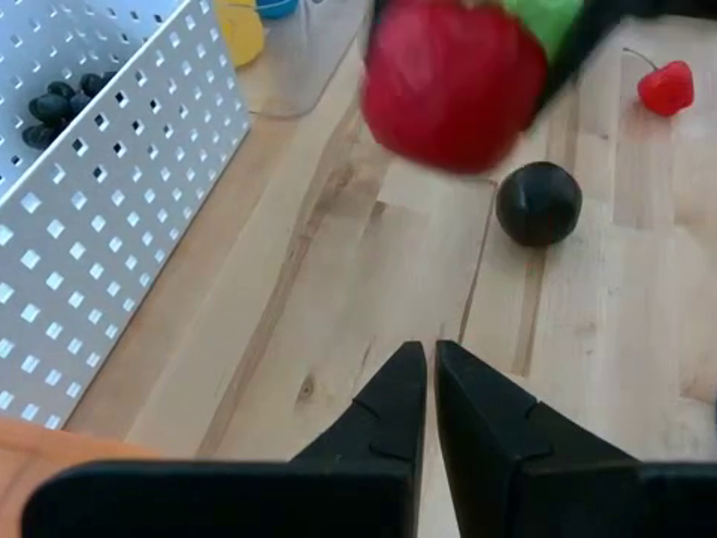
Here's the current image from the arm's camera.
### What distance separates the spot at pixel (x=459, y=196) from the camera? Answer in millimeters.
369

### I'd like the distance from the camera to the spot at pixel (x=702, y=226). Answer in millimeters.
337

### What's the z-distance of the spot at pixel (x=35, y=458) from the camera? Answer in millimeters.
279

